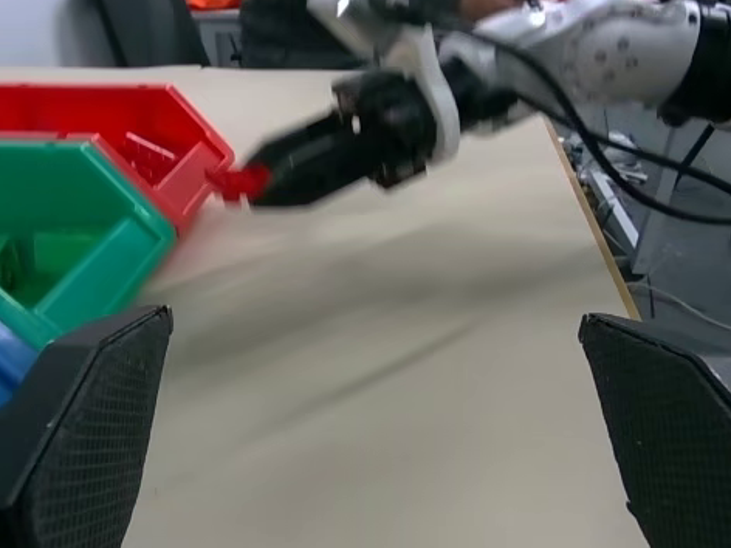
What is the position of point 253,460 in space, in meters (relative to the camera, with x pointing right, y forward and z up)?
(-0.042, 0.225, -0.070)

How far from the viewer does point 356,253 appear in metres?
0.363

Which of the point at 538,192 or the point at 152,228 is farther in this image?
the point at 538,192

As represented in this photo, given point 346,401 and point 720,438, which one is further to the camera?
point 346,401

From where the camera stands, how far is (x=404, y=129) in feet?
0.997

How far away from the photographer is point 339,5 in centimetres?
30.2

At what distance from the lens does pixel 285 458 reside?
22.5 cm

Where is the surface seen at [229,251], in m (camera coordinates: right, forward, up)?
(-0.082, 0.366, 0.013)

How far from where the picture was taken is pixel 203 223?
0.401m

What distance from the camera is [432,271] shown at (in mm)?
345

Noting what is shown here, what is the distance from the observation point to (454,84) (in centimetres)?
32.2

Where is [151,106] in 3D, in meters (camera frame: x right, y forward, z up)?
(-0.149, 0.420, 0.117)

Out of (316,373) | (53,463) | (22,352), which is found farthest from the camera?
(316,373)

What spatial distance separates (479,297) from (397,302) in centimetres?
4.3

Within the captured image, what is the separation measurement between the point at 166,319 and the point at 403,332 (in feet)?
0.671

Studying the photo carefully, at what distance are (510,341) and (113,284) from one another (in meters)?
0.185

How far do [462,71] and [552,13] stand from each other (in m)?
0.063

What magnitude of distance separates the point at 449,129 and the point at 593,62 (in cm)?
9.1

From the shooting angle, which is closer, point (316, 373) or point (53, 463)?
point (53, 463)

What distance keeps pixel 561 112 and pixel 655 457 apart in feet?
0.966

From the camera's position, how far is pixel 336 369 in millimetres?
273

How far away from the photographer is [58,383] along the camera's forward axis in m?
0.067

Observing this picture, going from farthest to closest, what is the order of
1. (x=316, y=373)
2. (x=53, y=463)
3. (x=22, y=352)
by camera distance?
1. (x=316, y=373)
2. (x=22, y=352)
3. (x=53, y=463)
